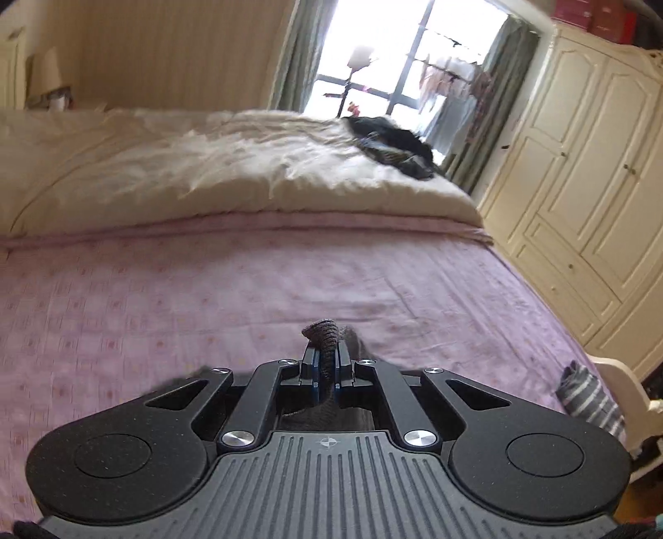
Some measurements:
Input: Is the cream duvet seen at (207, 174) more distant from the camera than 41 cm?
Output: yes
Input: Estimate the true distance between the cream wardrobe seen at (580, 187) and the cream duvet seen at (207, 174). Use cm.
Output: Best guess: 206.4 cm.
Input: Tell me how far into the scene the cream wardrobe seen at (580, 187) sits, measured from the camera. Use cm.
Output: 141.7 cm.
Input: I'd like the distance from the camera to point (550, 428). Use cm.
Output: It's 5.5 cm away.
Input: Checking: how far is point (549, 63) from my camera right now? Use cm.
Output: Around 141.1 cm.
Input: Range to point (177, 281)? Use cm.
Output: Depth: 52.2 cm.
